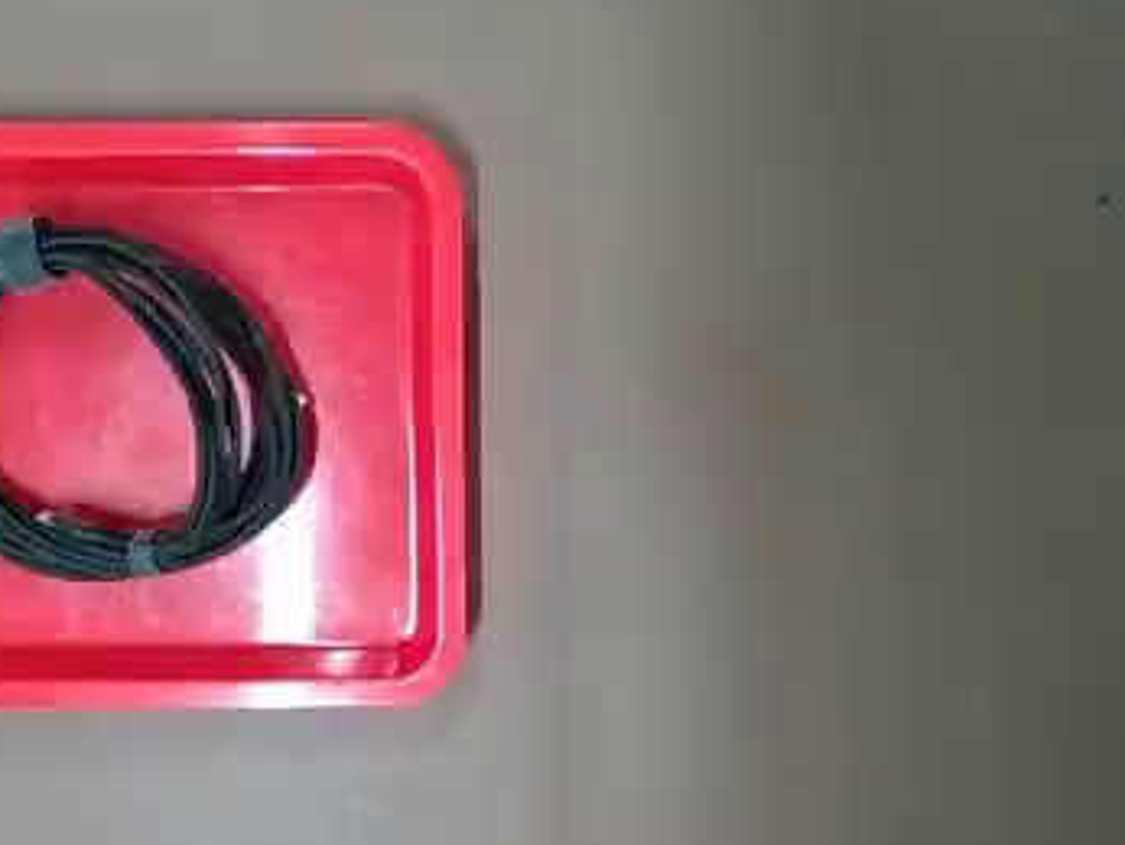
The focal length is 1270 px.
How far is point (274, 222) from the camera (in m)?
0.583
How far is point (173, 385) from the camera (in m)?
0.594
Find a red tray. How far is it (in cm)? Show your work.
Location: (333, 219)
Opposite edges: (89, 125), (94, 707)
Span in pixels = √((94 - 89)² + (707 - 125)²) = 582 px
Physical span ≈ 26.4 cm
Depth = focal length × physical span / span in pixels = 1270 × 26.4 / 582 = 57.6 cm
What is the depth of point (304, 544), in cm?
60.8
